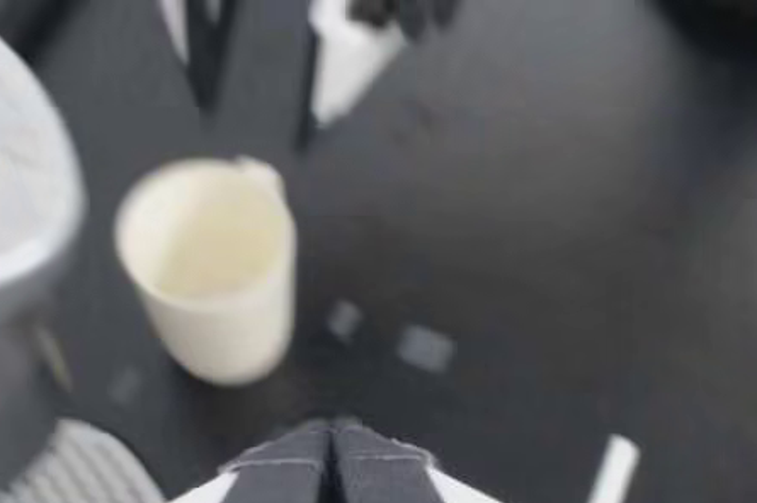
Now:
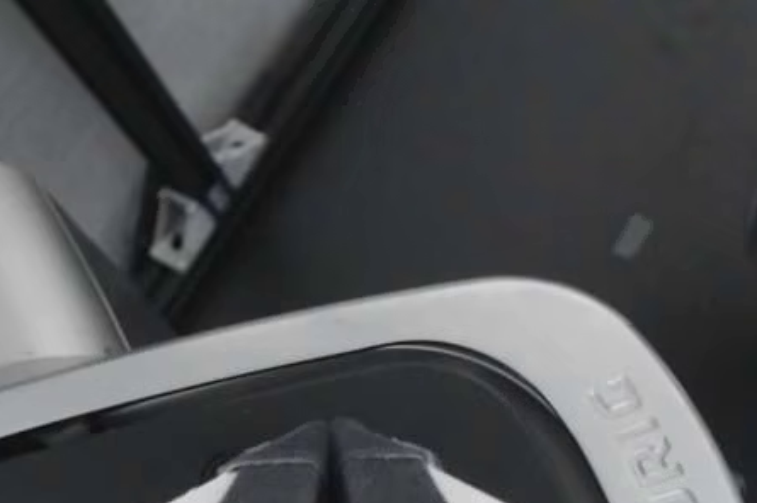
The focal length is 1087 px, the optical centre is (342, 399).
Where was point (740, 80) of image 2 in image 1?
[268, 152]
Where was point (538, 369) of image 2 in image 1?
out of view
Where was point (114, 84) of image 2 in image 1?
out of view
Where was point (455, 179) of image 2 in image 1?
hidden
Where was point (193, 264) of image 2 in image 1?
out of view
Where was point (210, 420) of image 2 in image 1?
out of view
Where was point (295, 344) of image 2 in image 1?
out of view
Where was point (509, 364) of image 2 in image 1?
out of view
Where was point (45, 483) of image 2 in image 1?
out of view
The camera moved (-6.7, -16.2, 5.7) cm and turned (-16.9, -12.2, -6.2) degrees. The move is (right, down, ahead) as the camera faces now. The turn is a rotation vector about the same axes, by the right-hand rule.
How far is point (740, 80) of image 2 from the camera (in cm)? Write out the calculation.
Match in image 1: (268, 152)
Lens distortion: small
Corrected for the turn = (268, 152) rotated by (16.9, 12.2, 6.2) degrees = (558, -221)
Shift in y = -221 − 80 = -301 px
Pixels from centre = -221 − 399 = -620 px
Depth = (focal length × move down − pixels from centre × move ahead) ÷ shift = (1087 × (-16.2) − (-620) × 5.7) ÷ (-301) = (-17609.4 − (-3534)) ÷ (-301) = -14075.4 ÷ (-301) = 46.8 cm
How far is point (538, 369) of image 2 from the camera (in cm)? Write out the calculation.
Match in image 1: out of view, so can't triangulate
Depth ≈ 17.7 cm
